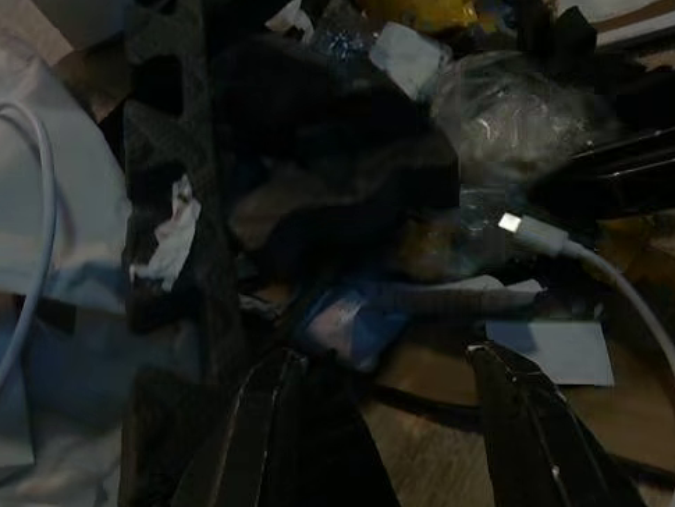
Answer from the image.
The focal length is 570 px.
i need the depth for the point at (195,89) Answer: roughly 0.21 meters
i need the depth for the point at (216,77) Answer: roughly 0.21 meters
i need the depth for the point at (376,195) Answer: roughly 0.19 meters
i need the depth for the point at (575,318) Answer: roughly 0.20 meters
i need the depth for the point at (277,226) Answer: roughly 0.19 meters
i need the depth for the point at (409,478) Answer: roughly 0.19 meters
